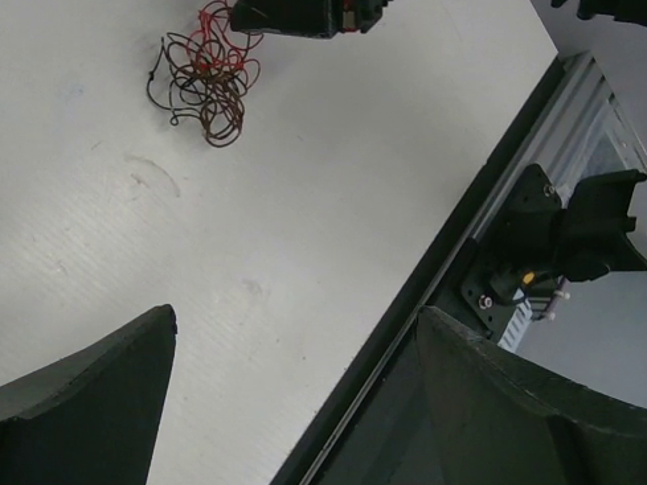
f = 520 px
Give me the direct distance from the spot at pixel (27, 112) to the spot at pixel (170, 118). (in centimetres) I get 9.3 centimetres.
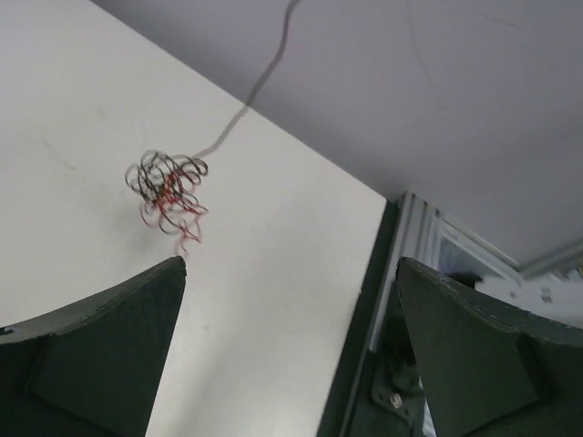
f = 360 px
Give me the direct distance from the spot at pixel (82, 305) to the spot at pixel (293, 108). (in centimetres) I get 62.4 centimetres.
